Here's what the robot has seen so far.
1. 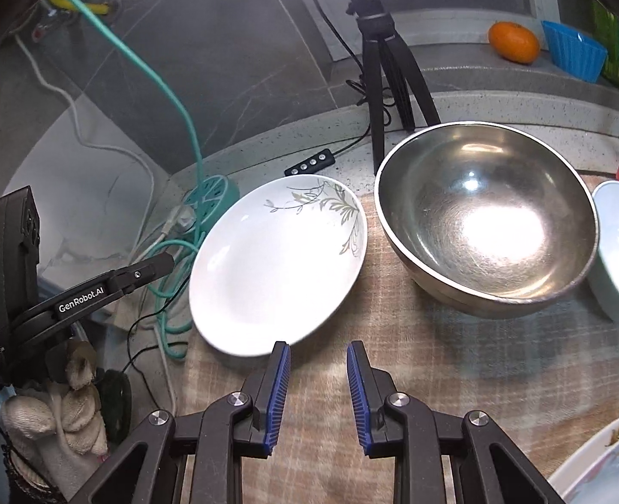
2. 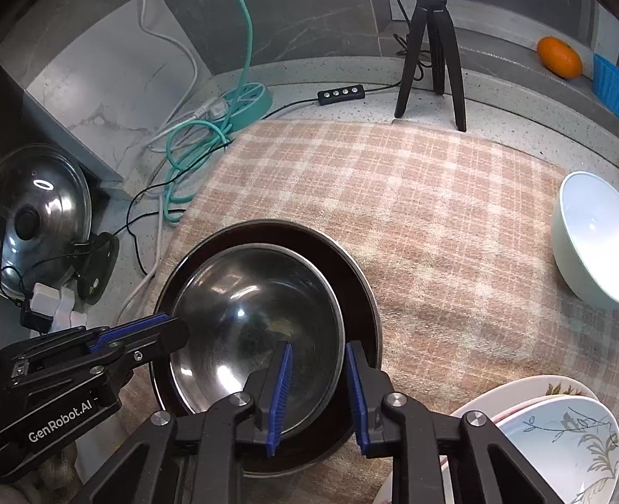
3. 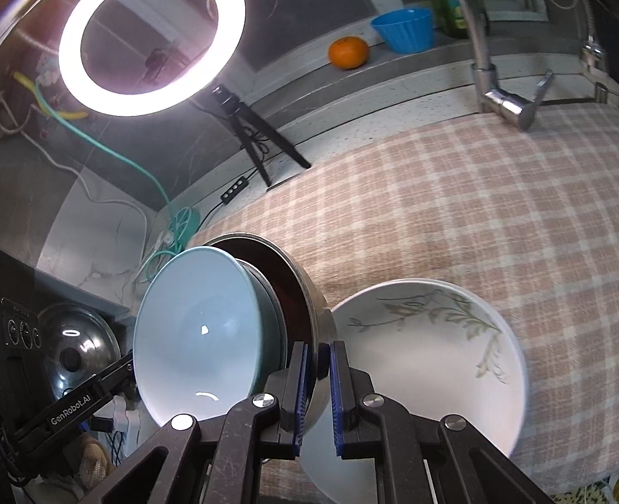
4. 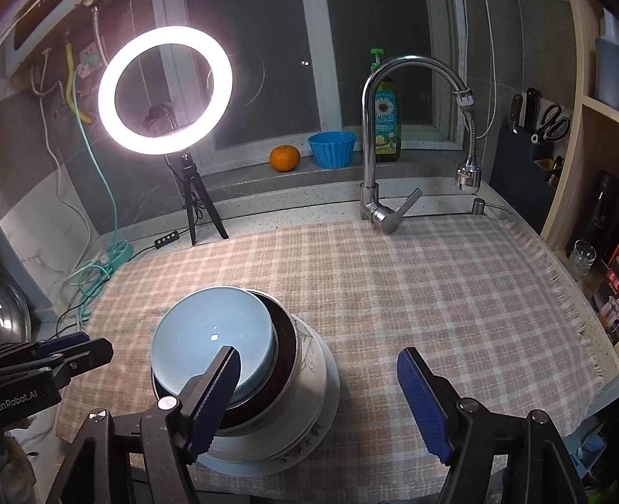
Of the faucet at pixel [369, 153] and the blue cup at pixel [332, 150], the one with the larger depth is the blue cup.
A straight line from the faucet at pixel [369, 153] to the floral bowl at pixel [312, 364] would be 34.5 centimeters long.
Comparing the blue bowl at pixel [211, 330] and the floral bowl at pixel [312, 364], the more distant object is the floral bowl.
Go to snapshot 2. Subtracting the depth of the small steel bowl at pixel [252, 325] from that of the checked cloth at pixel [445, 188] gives 4.8 centimeters.
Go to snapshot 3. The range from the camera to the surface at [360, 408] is 7.1 centimeters.
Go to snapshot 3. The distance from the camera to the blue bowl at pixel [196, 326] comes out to 15.0 centimeters.
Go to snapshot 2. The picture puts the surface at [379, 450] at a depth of 5.9 centimeters.
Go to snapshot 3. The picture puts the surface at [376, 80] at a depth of 38.6 centimeters.
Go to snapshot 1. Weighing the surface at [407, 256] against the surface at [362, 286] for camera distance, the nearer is the surface at [407, 256].
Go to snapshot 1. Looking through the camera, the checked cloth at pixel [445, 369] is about 14.4 centimeters away.
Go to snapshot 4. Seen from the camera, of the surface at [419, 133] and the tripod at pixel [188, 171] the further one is the surface at [419, 133].
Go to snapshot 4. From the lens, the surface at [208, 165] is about 69.0 centimeters away.
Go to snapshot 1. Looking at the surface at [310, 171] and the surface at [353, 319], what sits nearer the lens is the surface at [353, 319].
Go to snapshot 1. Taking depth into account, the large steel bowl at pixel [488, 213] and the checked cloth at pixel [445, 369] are 11.5 centimeters apart.
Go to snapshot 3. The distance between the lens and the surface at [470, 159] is 25.5 centimeters.
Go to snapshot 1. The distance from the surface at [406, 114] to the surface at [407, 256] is 25.2 centimeters.
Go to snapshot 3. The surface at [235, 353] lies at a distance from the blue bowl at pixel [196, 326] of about 3.3 centimeters.
